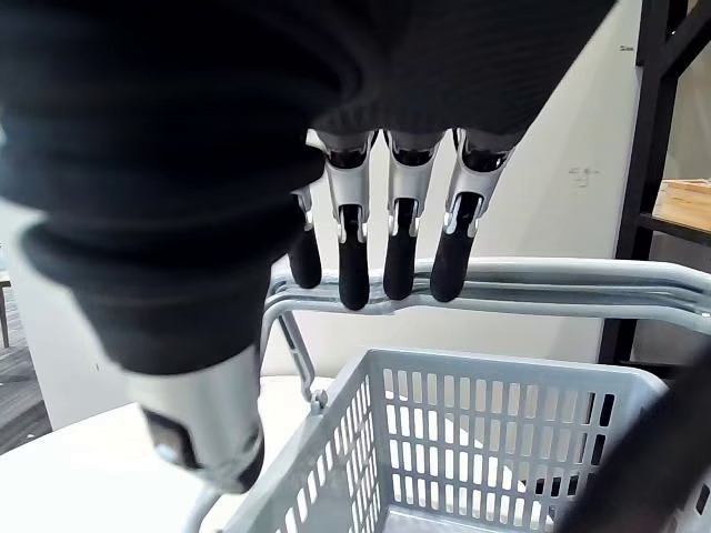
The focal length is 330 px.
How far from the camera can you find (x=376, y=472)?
33.9 cm

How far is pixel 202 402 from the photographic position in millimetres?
73

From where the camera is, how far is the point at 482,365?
0.980 ft

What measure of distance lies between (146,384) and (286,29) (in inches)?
2.69

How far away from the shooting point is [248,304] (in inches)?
2.66

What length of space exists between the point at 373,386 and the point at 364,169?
247 mm

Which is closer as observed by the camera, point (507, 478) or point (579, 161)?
point (507, 478)

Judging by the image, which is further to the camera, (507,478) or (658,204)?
(658,204)

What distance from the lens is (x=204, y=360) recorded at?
68 millimetres

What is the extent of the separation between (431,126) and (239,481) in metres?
0.103

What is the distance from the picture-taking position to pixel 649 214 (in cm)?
51.5

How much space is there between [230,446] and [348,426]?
0.704 ft

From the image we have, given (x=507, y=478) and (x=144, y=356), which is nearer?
(x=144, y=356)

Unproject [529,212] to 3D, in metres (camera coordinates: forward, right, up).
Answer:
(0.559, 0.305, 0.112)

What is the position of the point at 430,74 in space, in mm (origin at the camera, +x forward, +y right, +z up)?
(62, 15, 38)

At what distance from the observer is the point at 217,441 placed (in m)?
0.080

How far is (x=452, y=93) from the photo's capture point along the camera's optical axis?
0.217 ft
